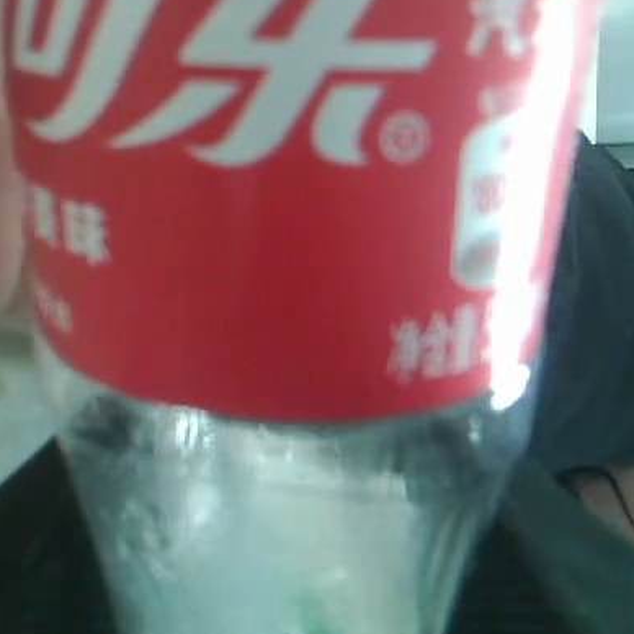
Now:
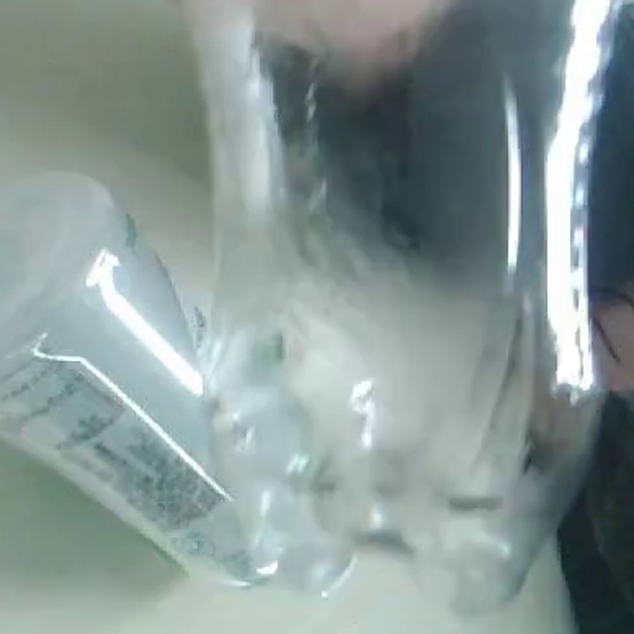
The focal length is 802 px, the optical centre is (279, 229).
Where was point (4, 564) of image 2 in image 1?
out of view
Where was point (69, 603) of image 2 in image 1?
out of view
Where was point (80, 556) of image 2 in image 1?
out of view
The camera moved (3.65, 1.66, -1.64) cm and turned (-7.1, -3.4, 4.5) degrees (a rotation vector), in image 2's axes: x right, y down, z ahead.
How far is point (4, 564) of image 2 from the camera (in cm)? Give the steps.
Same point in image 1: out of view, so can't triangulate
Depth by eye ≈ 24.2 cm
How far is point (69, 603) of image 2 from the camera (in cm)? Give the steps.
Same point in image 1: out of view, so can't triangulate
Depth by eye ≈ 26.2 cm
